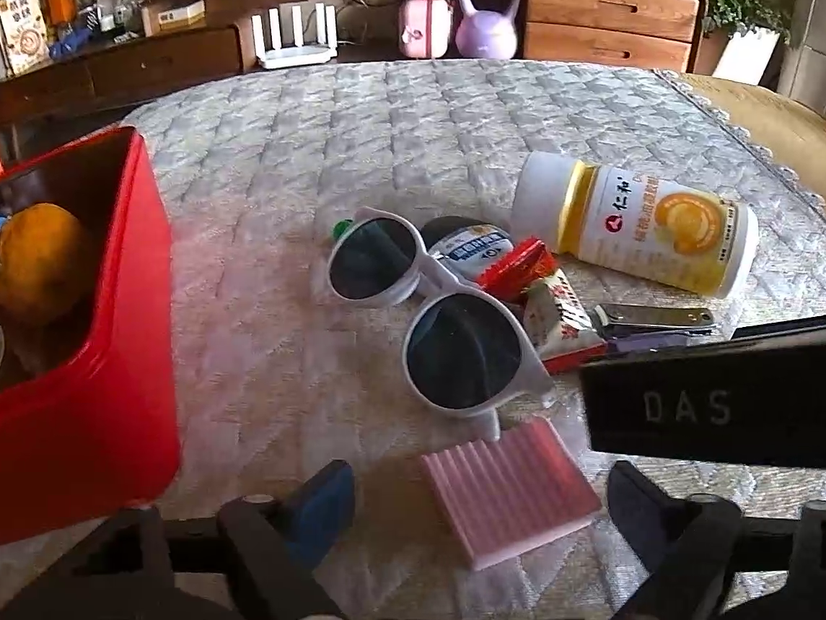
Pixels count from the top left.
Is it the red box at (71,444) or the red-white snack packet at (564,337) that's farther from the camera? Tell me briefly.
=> Probably the red-white snack packet.
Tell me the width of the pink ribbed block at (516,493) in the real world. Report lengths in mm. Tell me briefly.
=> Maybe 42mm.
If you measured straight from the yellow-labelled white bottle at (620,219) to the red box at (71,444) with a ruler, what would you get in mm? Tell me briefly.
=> Around 214mm.
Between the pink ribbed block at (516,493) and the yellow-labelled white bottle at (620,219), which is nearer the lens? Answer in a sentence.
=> The nearer one is the pink ribbed block.
